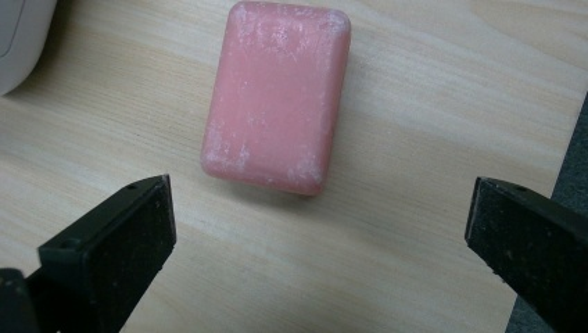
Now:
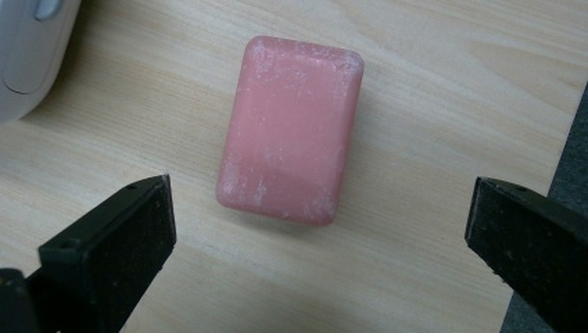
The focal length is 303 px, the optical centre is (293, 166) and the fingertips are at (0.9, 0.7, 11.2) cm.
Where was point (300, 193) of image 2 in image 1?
[283, 157]
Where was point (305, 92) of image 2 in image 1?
[288, 53]
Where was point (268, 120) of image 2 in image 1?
[250, 83]
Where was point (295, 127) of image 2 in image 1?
[277, 89]
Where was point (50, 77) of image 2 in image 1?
[34, 50]
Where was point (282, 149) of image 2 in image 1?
[264, 112]
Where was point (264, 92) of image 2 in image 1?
[246, 55]
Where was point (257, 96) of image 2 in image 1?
[239, 60]
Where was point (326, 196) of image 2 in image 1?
[311, 159]
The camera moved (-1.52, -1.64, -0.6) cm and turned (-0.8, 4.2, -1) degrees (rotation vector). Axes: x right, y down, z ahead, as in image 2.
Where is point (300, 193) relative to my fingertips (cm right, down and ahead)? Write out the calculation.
Same point in image 1: (283, 157)
Lens distortion: small
Without the rotation = (283, 157) rotated by (0.8, -4.2, 1) degrees = (261, 152)
Disparity in y = 152 - 193 = -41 px
Pixels from centre = 152 - 166 = -14 px
Depth = (focal length * move down - pixels from centre * move ahead) / disparity = (303 * (-1.64) - (-14) * (-0.6)) / (-41) = (-496.92 - 8.4) / (-41) = -505.32 / (-41) = 12.3 cm
Right of the camera = (x - centre x) * depth / focal length = (300 - 293) * 12.3 / 303 = 0.3 cm
Down from the camera = (y - centre y) * depth / focal length = (193 - 166) * 12.3 / 303 = 1.1 cm
Offset = (right, down, depth) - fingertips = (0.3, 1.1, 12.3) - (0.9, 0.7, 11.2) = (-0.6, 0.4, 1.1) cm
Between the fingers? maybe
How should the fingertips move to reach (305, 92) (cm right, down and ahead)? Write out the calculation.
Same point in image 1: (288, 53)
Lens distortion: small
Without the rotation = (288, 53) rotated by (0.8, -4.2, 1) degrees = (268, 47)
Disparity in y = 47 - 92 = -45 px
Pixels from centre = 47 - 166 = -119 px
Depth = (focal length * move down - pixels from centre * move ahead) / disparity = (303 * (-1.64) - (-119) * (-0.6)) / (-45) = (-496.92 - 71.4) / (-45) = -568.32 / (-45) = 12.6 cm
Right of the camera = (x - centre x) * depth / focal length = (305 - 293) * 12.6 / 303 = 0.5 cm
Down from the camera = (y - centre y) * depth / focal length = (92 - 166) * 12.6 / 303 = -3.1 cm
Offset = (right, down, depth) - fingertips = (0.5, -3.1, 12.6) - (0.9, 0.7, 11.2) = (-0.4, -3.8, 1.4) cm
Between the fingers? no
